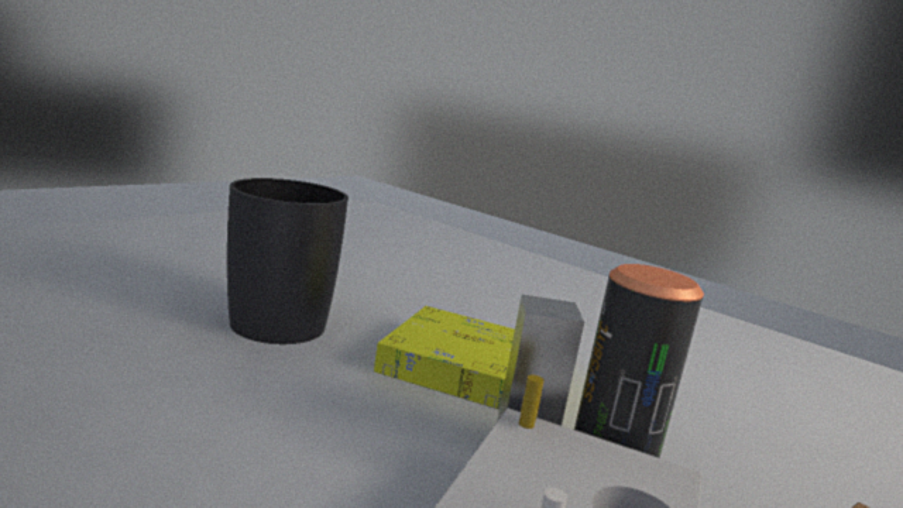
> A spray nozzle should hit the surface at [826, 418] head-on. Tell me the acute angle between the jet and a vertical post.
0°.
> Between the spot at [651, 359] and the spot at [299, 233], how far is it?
27.1 centimetres.
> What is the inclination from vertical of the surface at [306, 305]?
5°.
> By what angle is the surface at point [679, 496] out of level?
0°.
